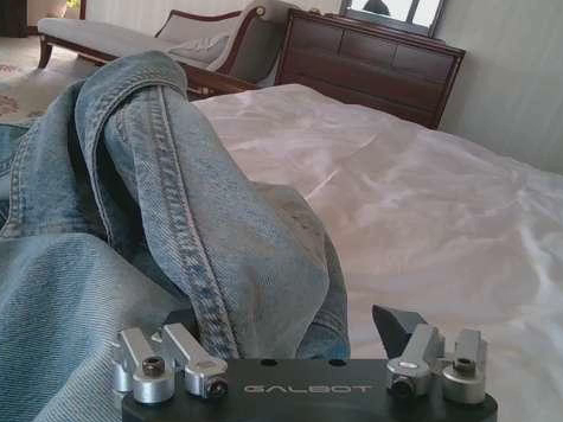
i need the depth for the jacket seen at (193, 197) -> 23.4 cm.
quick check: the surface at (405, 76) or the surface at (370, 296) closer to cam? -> The surface at (370, 296).
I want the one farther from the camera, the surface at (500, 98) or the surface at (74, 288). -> The surface at (500, 98).
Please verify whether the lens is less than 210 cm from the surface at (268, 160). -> Yes.
